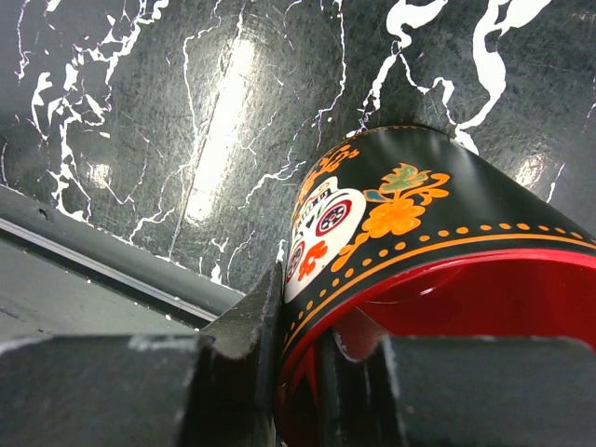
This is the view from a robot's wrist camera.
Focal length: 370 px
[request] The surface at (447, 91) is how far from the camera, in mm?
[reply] Roughly 176 millimeters from the viewpoint.
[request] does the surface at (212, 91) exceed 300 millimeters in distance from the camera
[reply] No.
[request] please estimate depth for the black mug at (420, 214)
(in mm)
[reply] The depth is 92 millimeters.
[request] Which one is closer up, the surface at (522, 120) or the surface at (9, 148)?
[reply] The surface at (522, 120) is the nearer one.
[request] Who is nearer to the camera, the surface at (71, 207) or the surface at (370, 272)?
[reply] The surface at (370, 272), it seems.
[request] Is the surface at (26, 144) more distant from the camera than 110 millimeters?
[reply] Yes.
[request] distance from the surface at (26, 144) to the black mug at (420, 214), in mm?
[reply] Roughly 251 millimeters.
